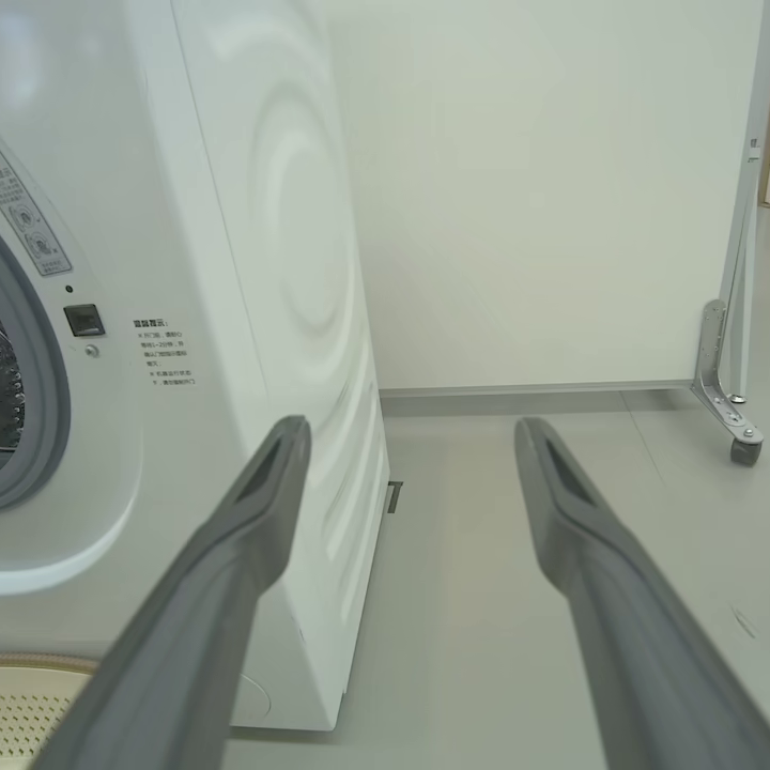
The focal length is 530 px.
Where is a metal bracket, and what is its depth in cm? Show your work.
Position in the image: (708, 388)
Opposite edges: (702, 323), (740, 461)
Apparent span = sqrt((740 - 702)**2 + (461 - 323)**2) = 143 px
Physical span ~ 26.0 cm
Depth = focal length * physical span / apparent span = 530 * 26.0 / 143 = 96.4 cm
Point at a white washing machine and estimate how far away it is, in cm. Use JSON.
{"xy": [37, 285], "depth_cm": 33.9}
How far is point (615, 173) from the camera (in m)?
0.841
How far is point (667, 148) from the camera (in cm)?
81.2
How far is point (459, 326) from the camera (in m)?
1.008
